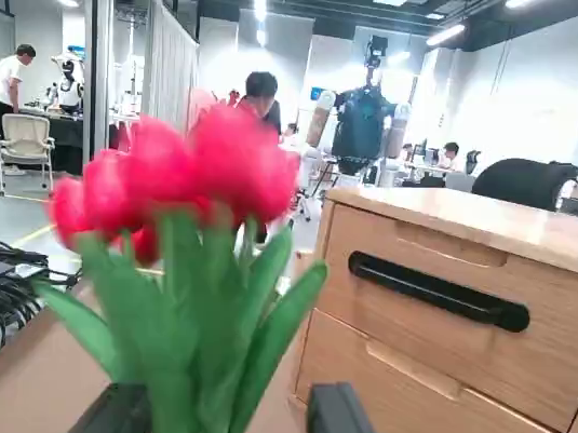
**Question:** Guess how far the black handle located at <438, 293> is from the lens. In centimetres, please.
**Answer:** about 43.5 centimetres

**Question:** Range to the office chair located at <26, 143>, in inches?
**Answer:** about 183.6 inches

